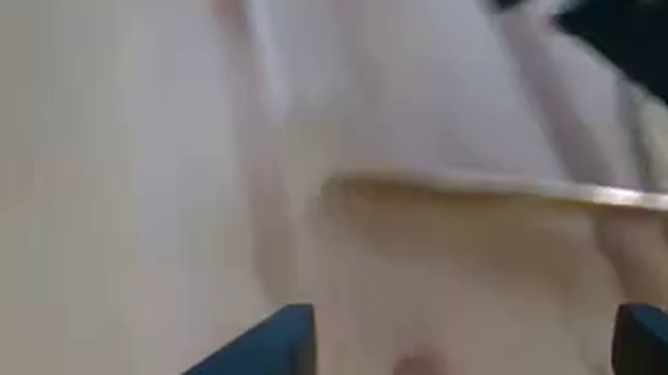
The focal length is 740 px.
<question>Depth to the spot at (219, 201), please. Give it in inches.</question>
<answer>roughly 8.6 in</answer>
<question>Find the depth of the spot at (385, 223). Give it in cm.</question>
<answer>roughly 21.5 cm</answer>
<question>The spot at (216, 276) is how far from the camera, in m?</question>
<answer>roughly 0.203 m</answer>
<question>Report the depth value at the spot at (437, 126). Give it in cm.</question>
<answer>roughly 23.9 cm</answer>
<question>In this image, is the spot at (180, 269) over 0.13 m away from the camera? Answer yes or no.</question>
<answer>yes</answer>
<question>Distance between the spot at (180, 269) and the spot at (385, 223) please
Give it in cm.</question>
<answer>roughly 5.8 cm</answer>
